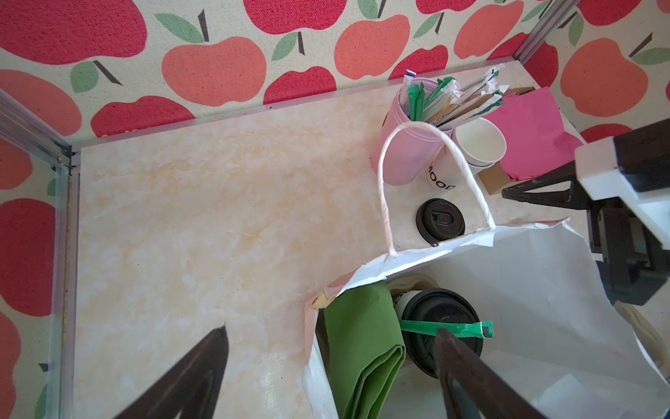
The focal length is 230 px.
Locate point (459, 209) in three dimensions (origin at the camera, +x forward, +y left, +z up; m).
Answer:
(0.484, -0.268, -0.010)

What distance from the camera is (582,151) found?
21.4 cm

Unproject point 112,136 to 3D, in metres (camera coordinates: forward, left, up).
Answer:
(0.476, 0.442, 0.130)

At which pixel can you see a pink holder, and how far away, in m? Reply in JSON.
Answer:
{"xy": [406, 152], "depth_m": 0.398}

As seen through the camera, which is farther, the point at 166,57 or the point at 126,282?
the point at 166,57

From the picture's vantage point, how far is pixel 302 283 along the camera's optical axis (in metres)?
0.397

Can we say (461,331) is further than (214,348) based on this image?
Yes

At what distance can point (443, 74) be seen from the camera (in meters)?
0.663

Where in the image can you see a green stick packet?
(455,328)

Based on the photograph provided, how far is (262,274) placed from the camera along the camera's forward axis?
395 millimetres

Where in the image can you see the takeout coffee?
(442, 306)

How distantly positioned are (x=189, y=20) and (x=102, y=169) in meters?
0.296

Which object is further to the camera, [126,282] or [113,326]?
[126,282]

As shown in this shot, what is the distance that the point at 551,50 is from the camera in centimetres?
67.3

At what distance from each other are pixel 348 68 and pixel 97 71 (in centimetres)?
47.2

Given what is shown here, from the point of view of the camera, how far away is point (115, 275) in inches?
14.58

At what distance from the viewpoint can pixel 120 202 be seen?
41.4 cm

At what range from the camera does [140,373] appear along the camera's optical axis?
0.328 meters

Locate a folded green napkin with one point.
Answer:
(362, 344)

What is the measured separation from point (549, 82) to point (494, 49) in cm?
19.0

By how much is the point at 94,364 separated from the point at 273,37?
1.846 ft
